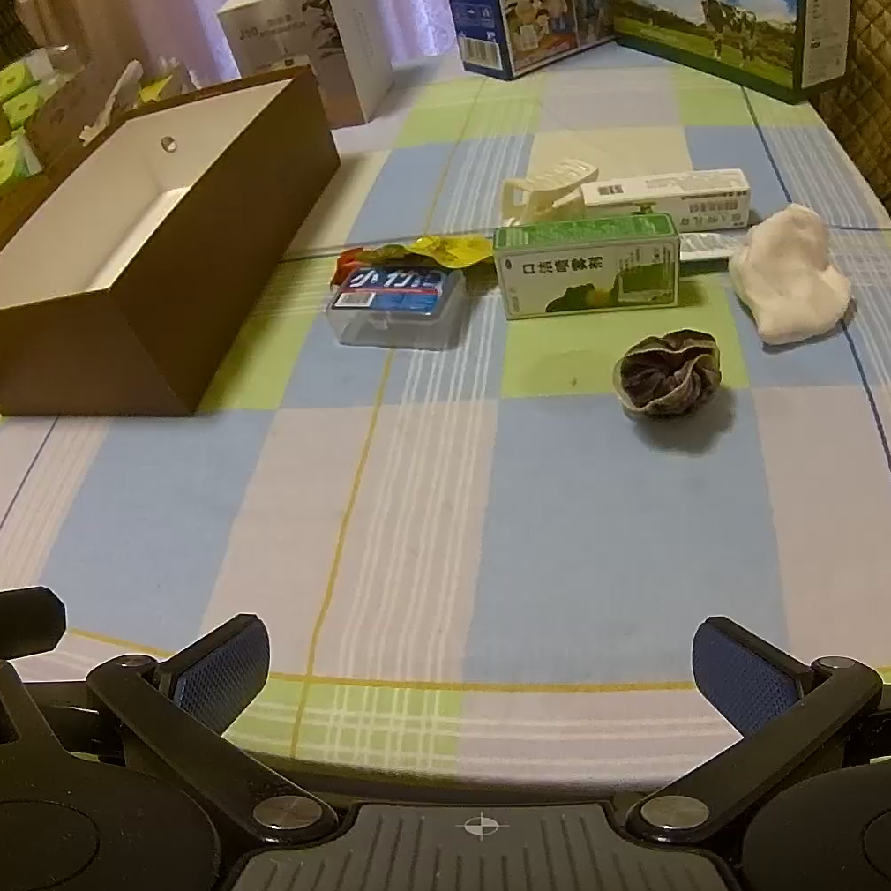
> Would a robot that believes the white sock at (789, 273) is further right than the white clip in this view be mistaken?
no
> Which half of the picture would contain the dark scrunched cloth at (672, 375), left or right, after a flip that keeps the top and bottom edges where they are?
left
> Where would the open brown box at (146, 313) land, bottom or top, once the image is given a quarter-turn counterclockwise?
bottom
